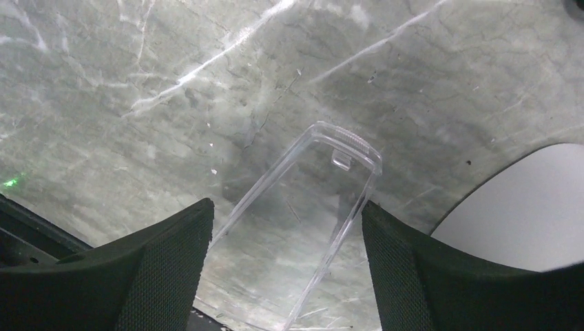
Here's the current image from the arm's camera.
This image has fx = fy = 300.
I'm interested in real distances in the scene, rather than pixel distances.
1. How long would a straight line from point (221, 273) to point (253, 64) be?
I'd say 13.9 cm.
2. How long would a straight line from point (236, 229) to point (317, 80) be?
I'd say 9.8 cm.
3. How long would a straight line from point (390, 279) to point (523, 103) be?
I'd say 8.6 cm.
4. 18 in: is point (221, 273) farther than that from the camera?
No.
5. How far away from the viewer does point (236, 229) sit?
Roughly 17.4 cm from the viewpoint.
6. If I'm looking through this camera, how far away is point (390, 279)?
It's about 9.9 cm away.
